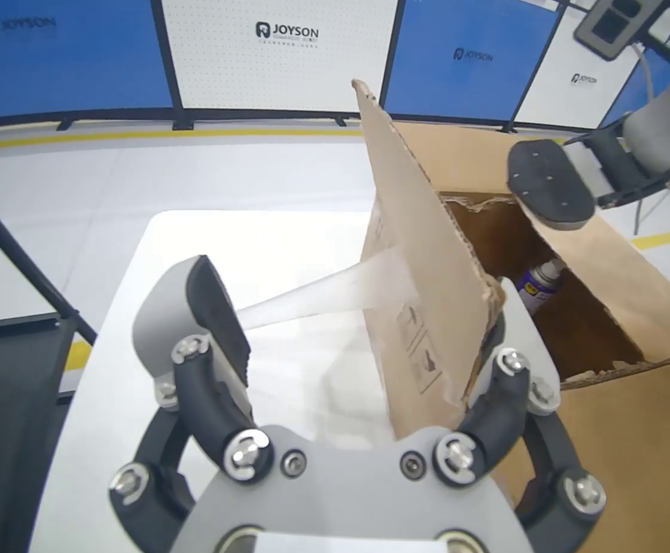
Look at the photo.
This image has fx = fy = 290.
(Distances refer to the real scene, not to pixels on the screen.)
point-to-point distance the spot at pixel (x=568, y=22)–the spot at pixel (x=231, y=160) - 2.7 m
point-to-point distance the spot at pixel (x=212, y=176)–the spray can at (x=538, y=285) - 1.7 m
point-to-point distance the spot at pixel (x=112, y=87)–the spot at pixel (x=426, y=131) - 2.3 m
